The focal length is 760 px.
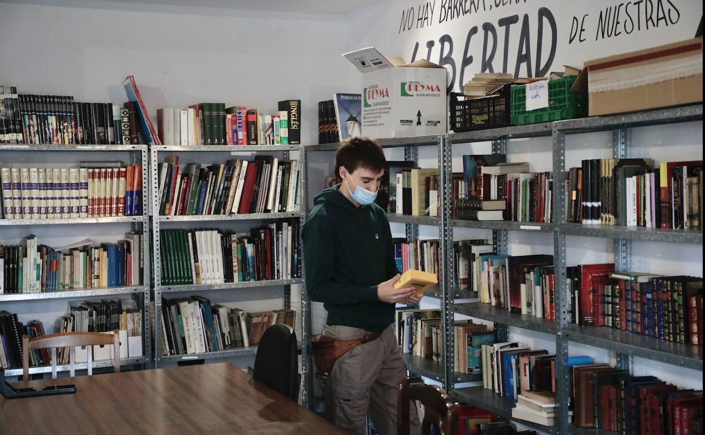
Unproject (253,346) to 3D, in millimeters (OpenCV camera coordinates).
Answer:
(-653, 847, 5004)

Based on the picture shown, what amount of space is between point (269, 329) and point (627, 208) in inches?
59.0

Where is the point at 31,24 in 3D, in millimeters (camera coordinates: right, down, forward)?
(-1978, -1194, 4688)

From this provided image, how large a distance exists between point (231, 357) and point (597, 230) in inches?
117

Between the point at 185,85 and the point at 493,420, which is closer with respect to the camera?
the point at 493,420

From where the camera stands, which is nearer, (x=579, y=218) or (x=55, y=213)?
(x=579, y=218)

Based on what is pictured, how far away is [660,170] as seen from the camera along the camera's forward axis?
110 inches

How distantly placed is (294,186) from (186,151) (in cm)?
75

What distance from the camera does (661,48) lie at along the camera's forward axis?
2604 mm

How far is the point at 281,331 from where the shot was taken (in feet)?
9.89

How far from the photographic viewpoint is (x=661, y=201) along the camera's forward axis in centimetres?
277

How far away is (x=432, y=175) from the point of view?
412 centimetres

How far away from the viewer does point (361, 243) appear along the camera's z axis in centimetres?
311

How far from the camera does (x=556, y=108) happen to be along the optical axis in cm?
309

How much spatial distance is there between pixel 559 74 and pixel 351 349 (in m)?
1.48

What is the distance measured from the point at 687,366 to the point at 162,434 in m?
1.74

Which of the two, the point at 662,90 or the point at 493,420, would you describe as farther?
the point at 493,420

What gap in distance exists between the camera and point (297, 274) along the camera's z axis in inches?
199

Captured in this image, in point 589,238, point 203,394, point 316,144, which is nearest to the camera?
point 203,394

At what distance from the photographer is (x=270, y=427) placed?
2.41 meters

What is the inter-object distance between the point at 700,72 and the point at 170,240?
331cm

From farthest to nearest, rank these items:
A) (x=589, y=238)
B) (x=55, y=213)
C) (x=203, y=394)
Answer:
(x=55, y=213), (x=589, y=238), (x=203, y=394)

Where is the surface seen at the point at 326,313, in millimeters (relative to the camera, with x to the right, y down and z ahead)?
(-182, 667, 5258)
